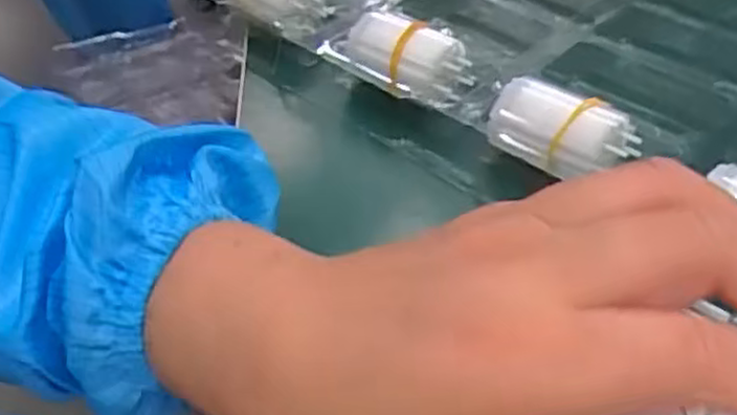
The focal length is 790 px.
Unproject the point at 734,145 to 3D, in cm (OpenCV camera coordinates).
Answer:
(18.0, -3.1, 40.0)

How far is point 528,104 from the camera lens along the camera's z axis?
37.8 cm

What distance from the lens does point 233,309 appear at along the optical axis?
0.221 meters

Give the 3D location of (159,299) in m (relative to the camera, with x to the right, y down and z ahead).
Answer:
(-0.062, 0.027, 0.232)

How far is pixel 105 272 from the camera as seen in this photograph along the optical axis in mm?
243

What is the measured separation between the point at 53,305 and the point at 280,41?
24.3 centimetres

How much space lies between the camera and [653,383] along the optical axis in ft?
0.542

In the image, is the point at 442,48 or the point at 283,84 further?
the point at 283,84

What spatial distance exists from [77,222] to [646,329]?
170 mm

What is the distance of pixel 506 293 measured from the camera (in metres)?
0.180

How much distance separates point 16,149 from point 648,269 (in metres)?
0.211

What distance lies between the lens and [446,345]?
0.179m

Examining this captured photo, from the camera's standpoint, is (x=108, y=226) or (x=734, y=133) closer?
(x=108, y=226)

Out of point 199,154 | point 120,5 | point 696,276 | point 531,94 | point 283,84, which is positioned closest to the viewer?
point 696,276

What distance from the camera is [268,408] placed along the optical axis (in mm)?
204

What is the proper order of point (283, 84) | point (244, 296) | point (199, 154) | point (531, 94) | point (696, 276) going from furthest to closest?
point (283, 84) → point (531, 94) → point (199, 154) → point (244, 296) → point (696, 276)

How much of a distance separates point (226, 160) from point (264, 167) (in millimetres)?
19

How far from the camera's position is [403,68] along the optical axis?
0.409 meters

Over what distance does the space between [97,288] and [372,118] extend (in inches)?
8.39

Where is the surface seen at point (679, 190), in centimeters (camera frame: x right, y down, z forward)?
(7.4, -0.4, 19.2)

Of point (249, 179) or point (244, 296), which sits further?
point (249, 179)

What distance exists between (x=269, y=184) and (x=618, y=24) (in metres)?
0.262

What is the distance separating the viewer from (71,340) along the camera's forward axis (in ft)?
0.792
